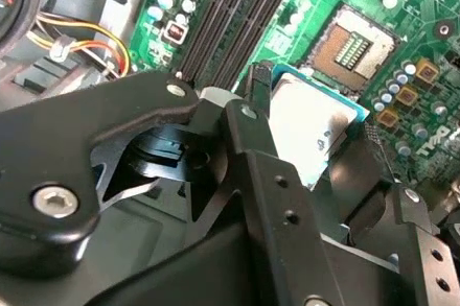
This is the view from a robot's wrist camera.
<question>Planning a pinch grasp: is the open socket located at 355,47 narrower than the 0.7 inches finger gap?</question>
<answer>No</answer>
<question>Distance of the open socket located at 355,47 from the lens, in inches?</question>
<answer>Approximately 10 inches</answer>
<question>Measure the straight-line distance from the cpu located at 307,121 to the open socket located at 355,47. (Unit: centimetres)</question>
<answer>Approximately 11 centimetres</answer>
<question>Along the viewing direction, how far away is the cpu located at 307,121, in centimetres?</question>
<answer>Approximately 15 centimetres</answer>
